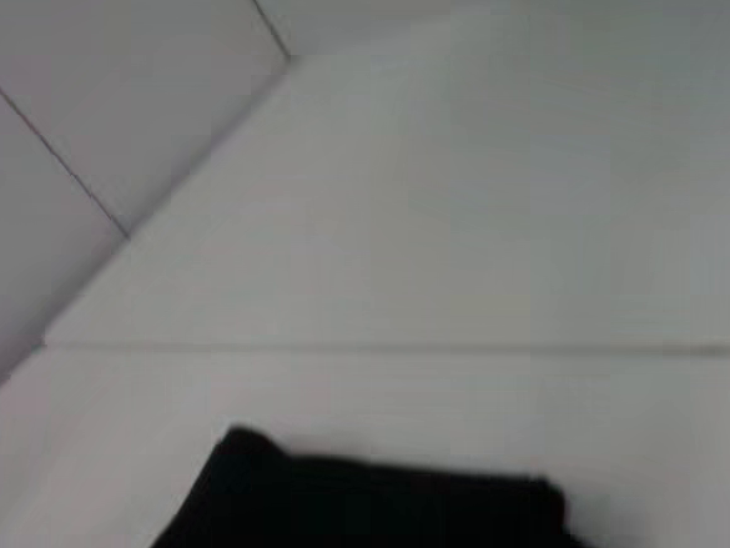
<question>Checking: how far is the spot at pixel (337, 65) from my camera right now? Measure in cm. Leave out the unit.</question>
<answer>105.7</answer>
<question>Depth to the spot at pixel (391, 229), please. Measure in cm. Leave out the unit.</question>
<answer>62.7</answer>
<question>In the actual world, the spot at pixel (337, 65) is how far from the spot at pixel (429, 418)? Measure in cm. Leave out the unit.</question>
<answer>73.0</answer>
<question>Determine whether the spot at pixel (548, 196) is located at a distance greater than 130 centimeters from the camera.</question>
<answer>Nope</answer>
